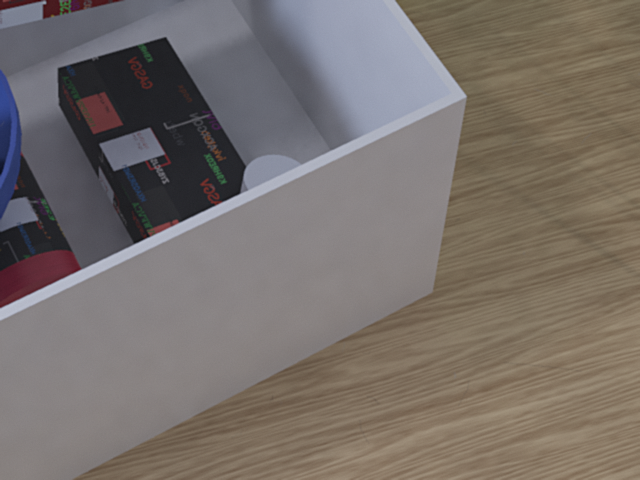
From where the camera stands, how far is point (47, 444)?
63.9cm

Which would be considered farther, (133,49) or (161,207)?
(133,49)

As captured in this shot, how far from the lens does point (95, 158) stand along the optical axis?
765 millimetres

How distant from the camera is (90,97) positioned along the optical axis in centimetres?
76.4

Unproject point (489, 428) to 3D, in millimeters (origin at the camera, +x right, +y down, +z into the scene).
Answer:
(104, 116, 711)

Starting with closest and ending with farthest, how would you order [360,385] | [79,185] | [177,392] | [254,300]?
[254,300] → [177,392] → [360,385] → [79,185]

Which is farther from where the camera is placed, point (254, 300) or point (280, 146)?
point (280, 146)

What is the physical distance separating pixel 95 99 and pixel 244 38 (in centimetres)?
13.7

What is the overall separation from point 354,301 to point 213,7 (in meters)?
0.285

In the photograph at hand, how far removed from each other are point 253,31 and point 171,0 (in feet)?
0.220

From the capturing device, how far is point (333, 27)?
67.9 cm

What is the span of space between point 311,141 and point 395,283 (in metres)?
0.146

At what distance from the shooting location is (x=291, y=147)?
80.5 cm

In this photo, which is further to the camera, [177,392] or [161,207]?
[161,207]

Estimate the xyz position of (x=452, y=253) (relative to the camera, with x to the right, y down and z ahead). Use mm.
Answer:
(88, 9, 768)

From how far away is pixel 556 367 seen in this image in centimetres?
72.9

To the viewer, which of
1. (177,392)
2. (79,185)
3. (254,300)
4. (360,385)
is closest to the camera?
(254,300)

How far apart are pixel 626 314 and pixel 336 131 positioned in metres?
0.223

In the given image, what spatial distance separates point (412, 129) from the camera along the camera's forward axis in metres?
0.559

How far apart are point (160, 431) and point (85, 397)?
10.3cm

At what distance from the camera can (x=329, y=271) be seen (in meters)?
0.645

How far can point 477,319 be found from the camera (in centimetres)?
74.6

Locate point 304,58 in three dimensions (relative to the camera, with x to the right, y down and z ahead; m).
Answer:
(-0.010, -0.119, 0.761)
